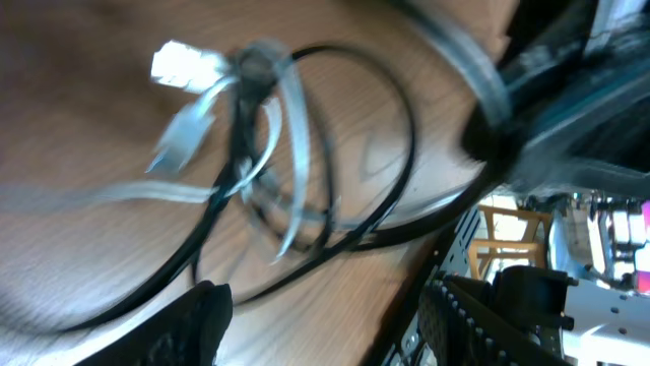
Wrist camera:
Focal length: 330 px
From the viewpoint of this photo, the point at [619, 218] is one hundred eighty-eight centimetres away.
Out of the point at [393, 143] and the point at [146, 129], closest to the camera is the point at [146, 129].
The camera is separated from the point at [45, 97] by seventeen centimetres.
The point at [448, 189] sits fifty-three centimetres from the camera.
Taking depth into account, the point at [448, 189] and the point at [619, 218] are two hundred one centimetres apart.
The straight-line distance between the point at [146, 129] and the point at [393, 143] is twenty-nine centimetres.
